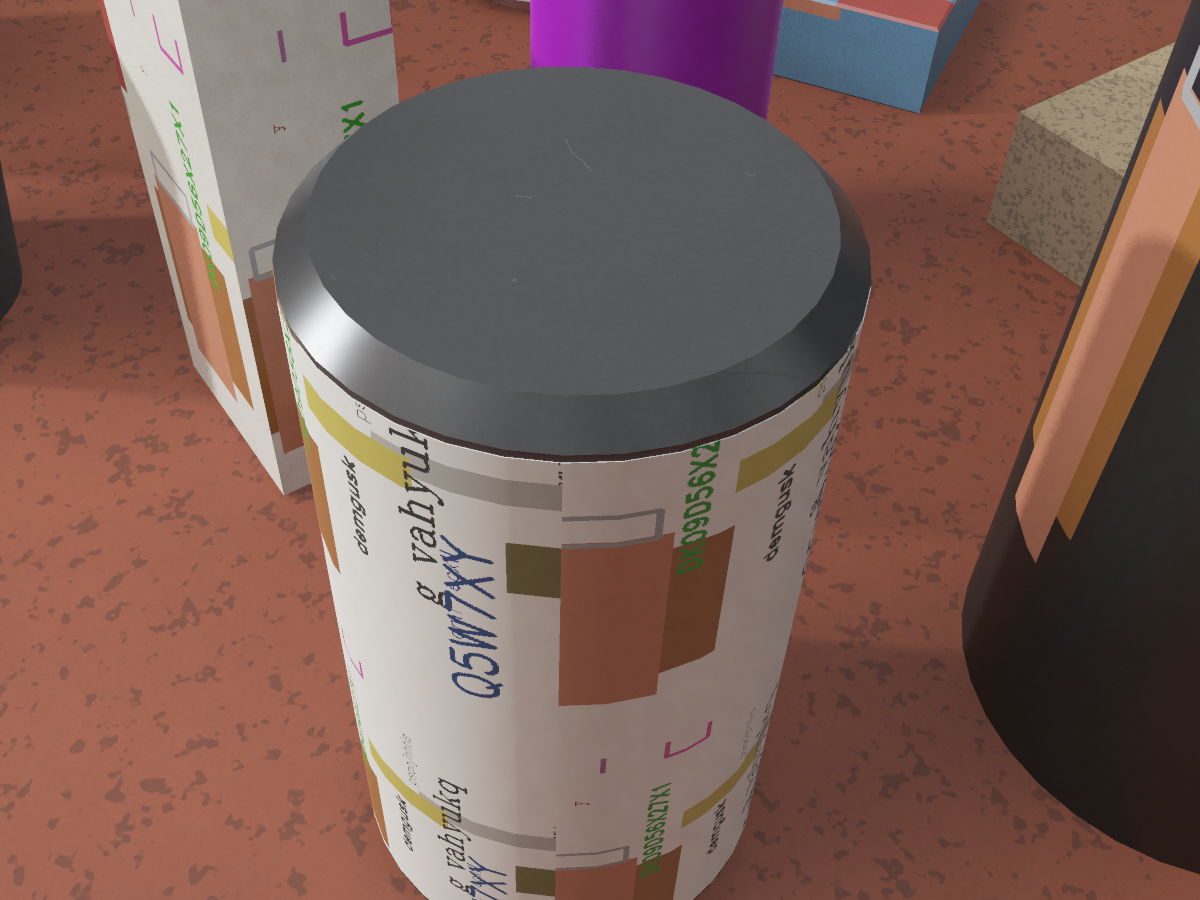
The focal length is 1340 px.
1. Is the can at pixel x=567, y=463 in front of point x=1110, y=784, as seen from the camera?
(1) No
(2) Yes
(2) Yes
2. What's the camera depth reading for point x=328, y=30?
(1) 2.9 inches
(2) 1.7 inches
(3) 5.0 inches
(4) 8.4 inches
(4) 8.4 inches
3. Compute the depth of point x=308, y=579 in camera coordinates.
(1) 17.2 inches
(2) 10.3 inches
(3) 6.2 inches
(2) 10.3 inches
